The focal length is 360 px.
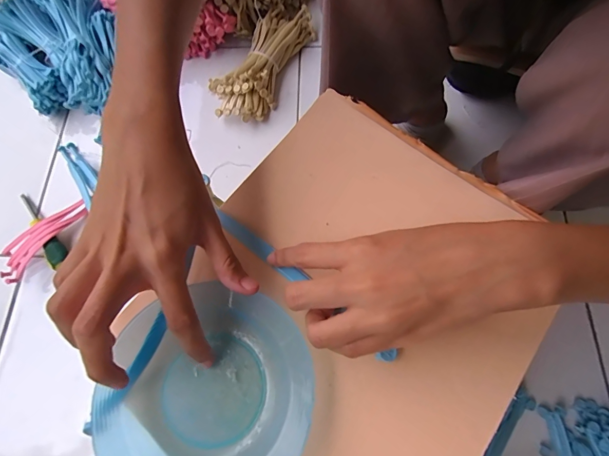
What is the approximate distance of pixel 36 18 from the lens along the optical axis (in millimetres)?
598

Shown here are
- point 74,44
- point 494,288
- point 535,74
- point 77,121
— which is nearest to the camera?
point 494,288

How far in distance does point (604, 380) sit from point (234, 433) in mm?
477

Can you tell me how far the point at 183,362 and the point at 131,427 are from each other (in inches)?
1.77

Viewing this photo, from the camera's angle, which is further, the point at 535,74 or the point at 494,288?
the point at 535,74

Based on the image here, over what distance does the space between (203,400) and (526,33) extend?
1.512 ft

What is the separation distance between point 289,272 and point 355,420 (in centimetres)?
10.5

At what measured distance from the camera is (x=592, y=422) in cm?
40.9

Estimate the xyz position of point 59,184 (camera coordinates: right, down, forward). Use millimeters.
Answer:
(-390, -69, 575)

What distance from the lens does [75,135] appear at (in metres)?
0.654

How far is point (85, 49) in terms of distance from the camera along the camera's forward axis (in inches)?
21.49

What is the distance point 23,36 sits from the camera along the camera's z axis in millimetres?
606

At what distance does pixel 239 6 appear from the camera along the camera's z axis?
58.5 cm

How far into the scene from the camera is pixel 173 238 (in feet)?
0.678

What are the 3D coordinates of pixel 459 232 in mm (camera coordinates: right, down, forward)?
(86, 2, 196)

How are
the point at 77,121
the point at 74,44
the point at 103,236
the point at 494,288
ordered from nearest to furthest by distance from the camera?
the point at 494,288 → the point at 103,236 → the point at 74,44 → the point at 77,121

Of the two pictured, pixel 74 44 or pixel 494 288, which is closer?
pixel 494 288

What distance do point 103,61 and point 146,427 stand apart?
541 mm

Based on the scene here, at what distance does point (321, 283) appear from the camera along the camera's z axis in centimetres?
20.4

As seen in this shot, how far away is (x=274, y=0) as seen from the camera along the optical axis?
603 millimetres

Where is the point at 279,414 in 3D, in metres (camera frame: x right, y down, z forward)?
(-0.016, 0.115, 0.222)

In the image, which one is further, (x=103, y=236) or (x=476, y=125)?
(x=476, y=125)

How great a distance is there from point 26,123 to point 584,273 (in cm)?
100.9
